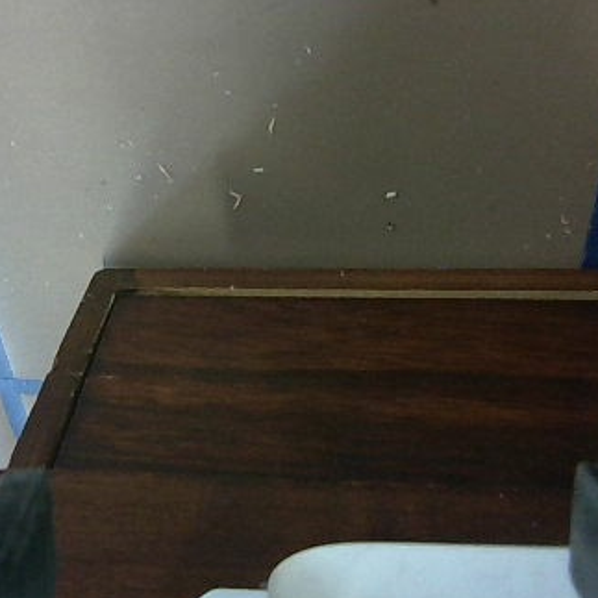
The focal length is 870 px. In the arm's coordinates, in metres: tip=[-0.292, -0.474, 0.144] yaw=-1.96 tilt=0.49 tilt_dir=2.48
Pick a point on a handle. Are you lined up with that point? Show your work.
Handle: at (317, 563)
Going straight down, the gripper lands at: (356, 96)
Gap right in the picture ≈ 0.003 m
Gap up in the picture ≈ -0.028 m
Picture right, in the arm's axes = (cos(yaw), sin(yaw)) = (cos(-1.96), sin(-1.96)) = (-0.379, -0.925)
Picture up, in the arm's axes = (-sin(yaw), cos(yaw)) = (0.925, -0.379)
Move = gap right × picture right + gap up × picture up = 0.003 × (-0.379, -0.925) + (-0.028) × (0.925, -0.379) = (-0.027, 0.008) m
Target = tip + move = (-0.292, -0.474) + (-0.027, 0.008) = (-0.319, -0.466) m
Length of the move = √((-0.027)² + 0.008²) = 0.028 m
Lined up (within 0.02 m)? 0.028 ≥ 0.02, so no
